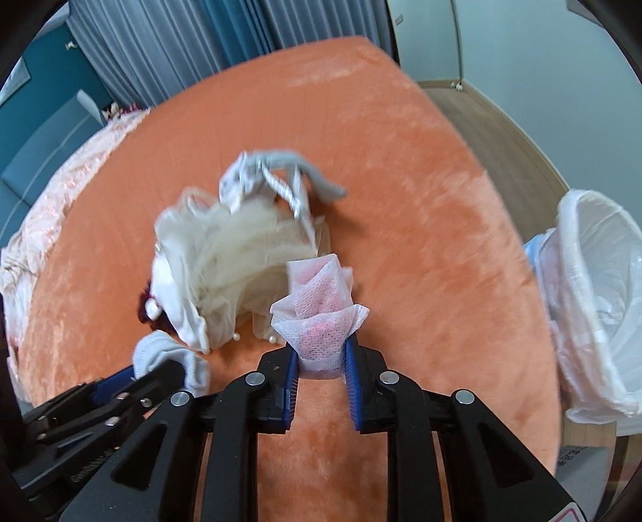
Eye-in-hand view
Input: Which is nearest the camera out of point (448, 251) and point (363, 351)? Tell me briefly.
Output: Point (363, 351).
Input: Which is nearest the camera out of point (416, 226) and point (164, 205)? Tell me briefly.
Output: Point (416, 226).
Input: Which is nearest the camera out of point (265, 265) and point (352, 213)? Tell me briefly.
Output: Point (265, 265).
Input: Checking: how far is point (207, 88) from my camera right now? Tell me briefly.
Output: I'd say 811 millimetres.
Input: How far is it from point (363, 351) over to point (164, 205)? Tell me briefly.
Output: Close to 405 millimetres.
